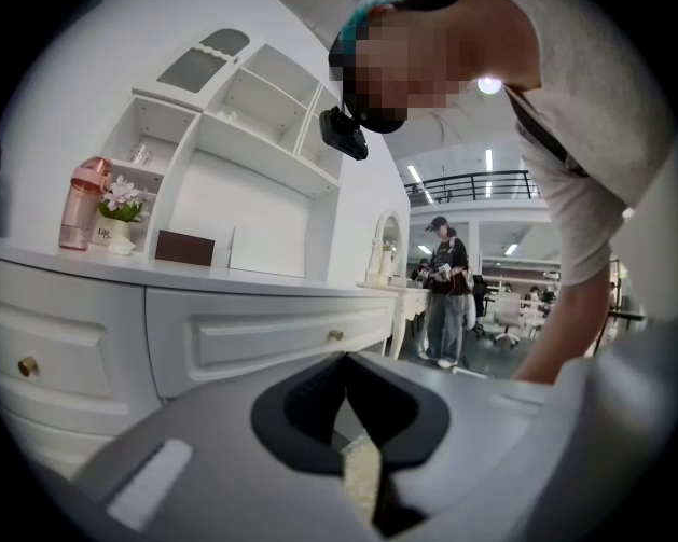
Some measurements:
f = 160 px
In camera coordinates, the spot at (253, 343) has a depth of 8.4 in.
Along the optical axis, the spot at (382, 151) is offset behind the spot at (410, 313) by 15.9 in.
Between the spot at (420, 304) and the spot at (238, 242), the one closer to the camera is the spot at (238, 242).
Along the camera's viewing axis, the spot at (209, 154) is 21.0 in out.
